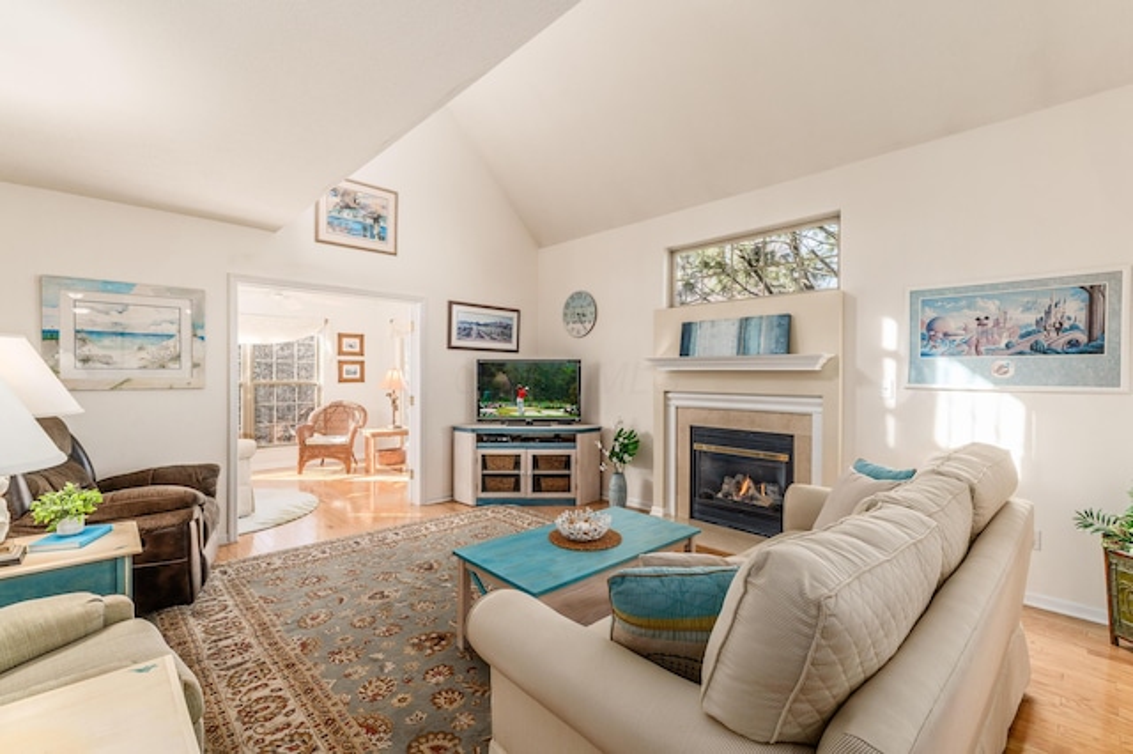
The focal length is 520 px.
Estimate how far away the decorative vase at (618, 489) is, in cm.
477.3
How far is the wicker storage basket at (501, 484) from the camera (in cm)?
495.3
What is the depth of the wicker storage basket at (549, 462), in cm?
500.8
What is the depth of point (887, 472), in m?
2.29
